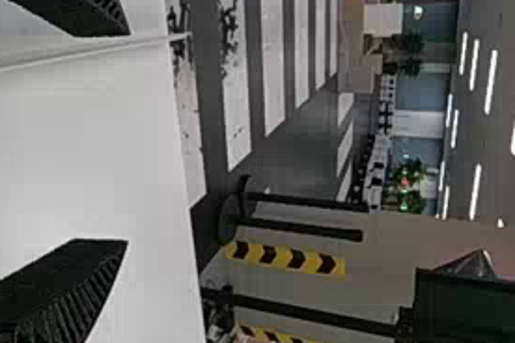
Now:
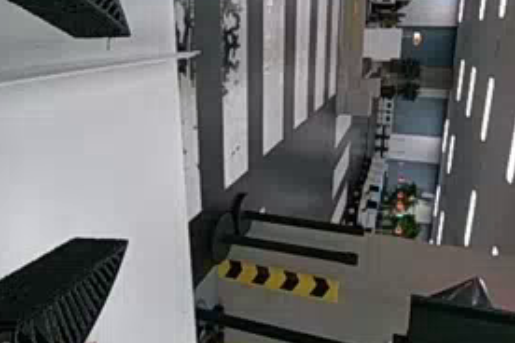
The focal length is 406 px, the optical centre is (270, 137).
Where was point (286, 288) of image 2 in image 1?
[293, 266]
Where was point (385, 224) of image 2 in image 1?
[390, 200]
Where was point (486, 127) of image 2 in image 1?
[489, 101]
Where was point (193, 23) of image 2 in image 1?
[189, 5]
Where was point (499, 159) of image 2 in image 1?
[503, 132]
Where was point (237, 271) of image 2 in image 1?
[244, 251]
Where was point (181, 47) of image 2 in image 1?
[177, 29]
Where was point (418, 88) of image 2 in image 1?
[421, 63]
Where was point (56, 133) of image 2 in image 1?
[50, 119]
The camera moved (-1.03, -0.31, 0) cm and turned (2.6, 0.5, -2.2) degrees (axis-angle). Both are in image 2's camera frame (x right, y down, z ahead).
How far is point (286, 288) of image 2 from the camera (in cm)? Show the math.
In image 1: (293, 266)
Lens distortion: small
Without the rotation = (293, 266) rotated by (-2.6, -0.5, 2.2) degrees = (284, 287)
Parallax in x = 284 - 286 = -2 px, too small to triangulate
Estimated depth ~ 247.8 cm
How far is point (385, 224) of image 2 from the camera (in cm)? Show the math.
In image 1: (390, 200)
Lens distortion: small
Without the rotation = (390, 200) rotated by (-2.6, -0.5, 2.2) degrees = (384, 223)
Parallax in x = 384 - 385 = -1 px, too small to triangulate
Estimated depth ~ 1016.3 cm
